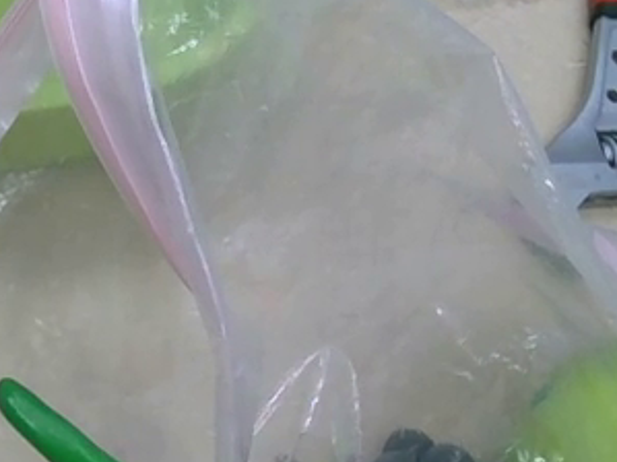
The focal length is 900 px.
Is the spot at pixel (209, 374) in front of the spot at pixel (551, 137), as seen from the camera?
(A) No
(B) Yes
B
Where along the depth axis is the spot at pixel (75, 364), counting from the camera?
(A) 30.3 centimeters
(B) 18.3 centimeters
A
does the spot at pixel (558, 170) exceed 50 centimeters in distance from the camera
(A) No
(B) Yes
A
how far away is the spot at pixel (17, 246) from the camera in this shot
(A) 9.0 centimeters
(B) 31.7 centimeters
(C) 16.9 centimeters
B
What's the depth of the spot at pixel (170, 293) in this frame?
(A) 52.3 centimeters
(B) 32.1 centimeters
B
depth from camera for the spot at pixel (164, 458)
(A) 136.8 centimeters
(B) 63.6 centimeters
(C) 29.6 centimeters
C
